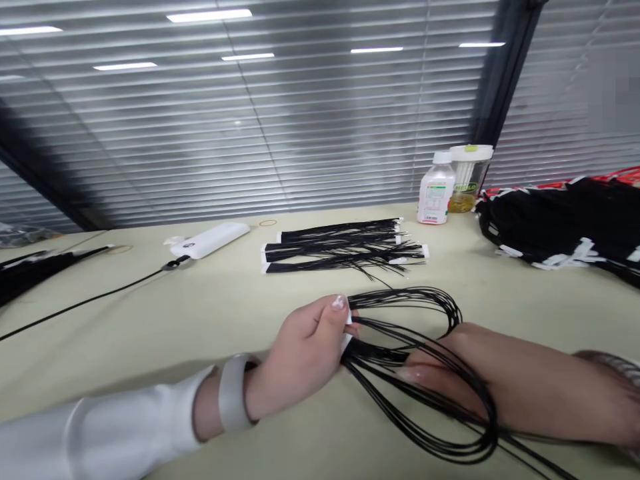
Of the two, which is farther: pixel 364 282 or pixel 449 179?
pixel 449 179

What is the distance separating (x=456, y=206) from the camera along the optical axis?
1.593ft

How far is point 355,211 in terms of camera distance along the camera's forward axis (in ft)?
1.96

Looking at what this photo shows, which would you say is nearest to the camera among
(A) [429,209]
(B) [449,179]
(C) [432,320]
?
(C) [432,320]

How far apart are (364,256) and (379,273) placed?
56 millimetres

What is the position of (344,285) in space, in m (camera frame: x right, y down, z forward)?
(0.036, 0.087, 0.314)

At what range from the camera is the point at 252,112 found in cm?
49.0

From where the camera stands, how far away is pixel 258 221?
0.61 metres

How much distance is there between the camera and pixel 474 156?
0.39 m

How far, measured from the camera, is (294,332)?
179mm

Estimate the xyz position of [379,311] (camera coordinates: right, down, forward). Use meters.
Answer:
(0.072, 0.116, 0.261)

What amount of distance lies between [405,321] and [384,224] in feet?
0.96

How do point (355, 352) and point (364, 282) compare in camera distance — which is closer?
point (355, 352)

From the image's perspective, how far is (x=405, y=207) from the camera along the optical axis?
574 mm

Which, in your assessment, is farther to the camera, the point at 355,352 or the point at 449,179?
the point at 449,179

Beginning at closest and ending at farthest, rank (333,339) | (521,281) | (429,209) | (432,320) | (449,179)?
(333,339) → (432,320) → (521,281) → (449,179) → (429,209)

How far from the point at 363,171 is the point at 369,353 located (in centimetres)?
59.2

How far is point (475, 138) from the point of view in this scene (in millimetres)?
498

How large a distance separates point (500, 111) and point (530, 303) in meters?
0.54

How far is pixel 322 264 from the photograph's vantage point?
0.37 m

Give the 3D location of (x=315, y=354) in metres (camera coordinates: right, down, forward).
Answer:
(-0.003, 0.110, 0.160)

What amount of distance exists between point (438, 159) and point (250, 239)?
426 mm

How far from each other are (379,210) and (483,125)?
348 mm
